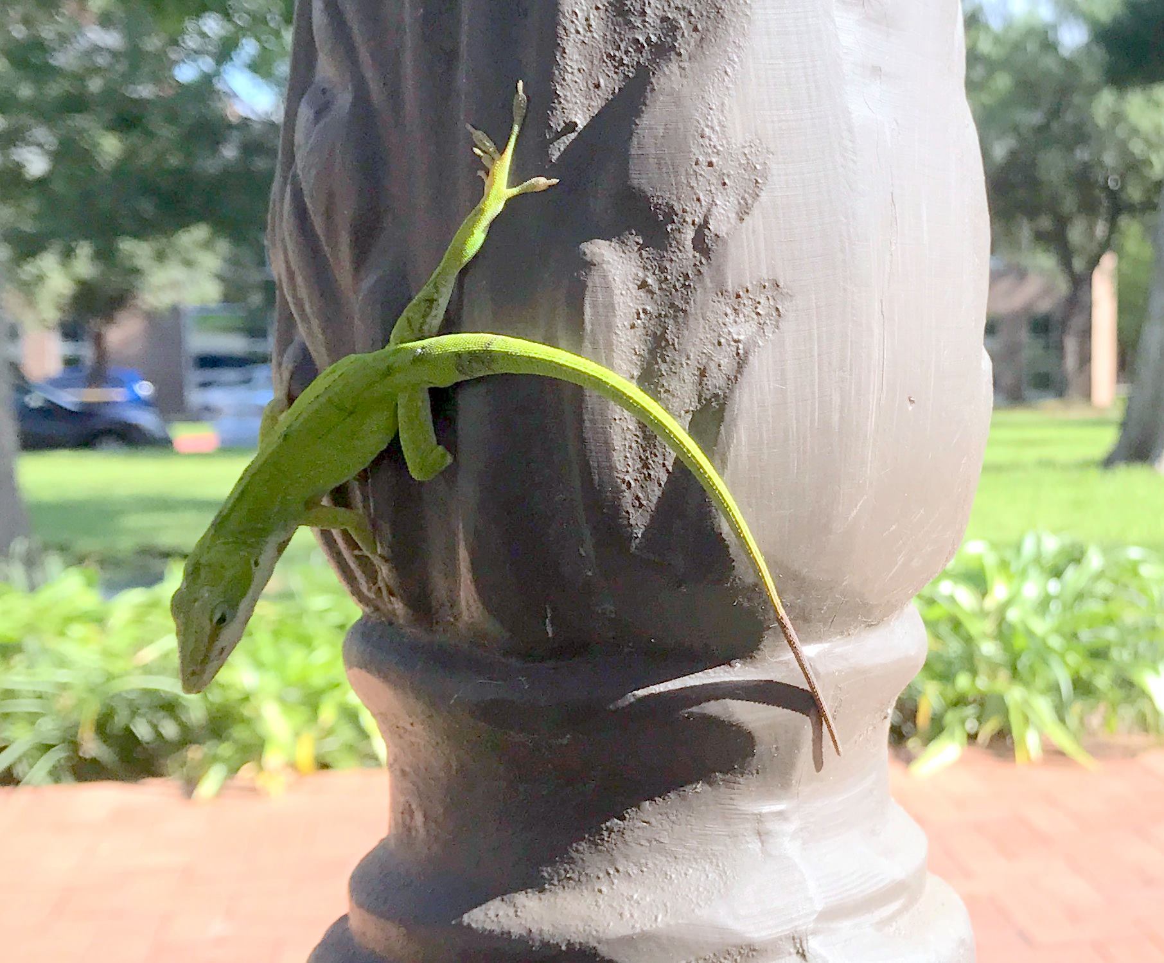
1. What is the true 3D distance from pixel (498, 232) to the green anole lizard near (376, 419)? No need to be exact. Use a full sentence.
The distance separating pixel (498, 232) and the green anole lizard near (376, 419) is roughly 0.03m.
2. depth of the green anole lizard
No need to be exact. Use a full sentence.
The range from the camera to the green anole lizard is 0.24m.
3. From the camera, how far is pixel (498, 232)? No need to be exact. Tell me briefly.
The picture puts pixel (498, 232) at a depth of 0.23m.
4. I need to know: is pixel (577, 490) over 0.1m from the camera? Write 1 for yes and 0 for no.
1
